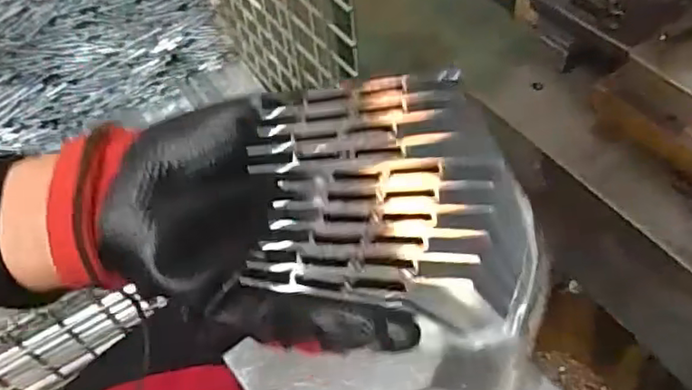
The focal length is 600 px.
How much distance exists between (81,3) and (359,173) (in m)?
0.876

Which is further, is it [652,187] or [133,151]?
[652,187]

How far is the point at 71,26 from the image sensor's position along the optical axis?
37.33 inches

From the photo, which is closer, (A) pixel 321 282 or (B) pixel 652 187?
(A) pixel 321 282

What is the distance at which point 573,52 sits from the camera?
546mm

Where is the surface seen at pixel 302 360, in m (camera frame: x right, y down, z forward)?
(-0.042, 0.158, 0.570)

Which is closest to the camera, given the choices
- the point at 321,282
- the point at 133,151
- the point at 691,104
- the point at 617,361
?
the point at 321,282

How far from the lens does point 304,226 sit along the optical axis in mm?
220

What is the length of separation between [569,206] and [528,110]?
94 millimetres

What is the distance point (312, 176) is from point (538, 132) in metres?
0.359

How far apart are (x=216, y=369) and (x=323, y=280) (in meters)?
0.420

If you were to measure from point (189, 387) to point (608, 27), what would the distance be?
19.79 inches

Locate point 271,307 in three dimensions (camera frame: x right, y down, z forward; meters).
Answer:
(-0.028, 0.042, 0.220)

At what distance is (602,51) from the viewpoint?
1.740ft

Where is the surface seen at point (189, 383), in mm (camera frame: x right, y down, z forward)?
(-149, 179, 567)

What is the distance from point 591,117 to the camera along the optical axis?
1.729ft

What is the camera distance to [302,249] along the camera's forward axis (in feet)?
0.703

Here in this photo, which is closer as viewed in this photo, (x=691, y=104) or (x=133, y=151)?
(x=133, y=151)

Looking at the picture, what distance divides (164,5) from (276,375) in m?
0.701

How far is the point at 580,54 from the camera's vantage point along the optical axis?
0.543m

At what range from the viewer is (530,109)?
0.546m

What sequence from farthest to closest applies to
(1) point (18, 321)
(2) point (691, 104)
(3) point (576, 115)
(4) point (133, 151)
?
(1) point (18, 321) > (3) point (576, 115) > (2) point (691, 104) > (4) point (133, 151)

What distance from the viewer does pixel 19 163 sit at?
253 mm
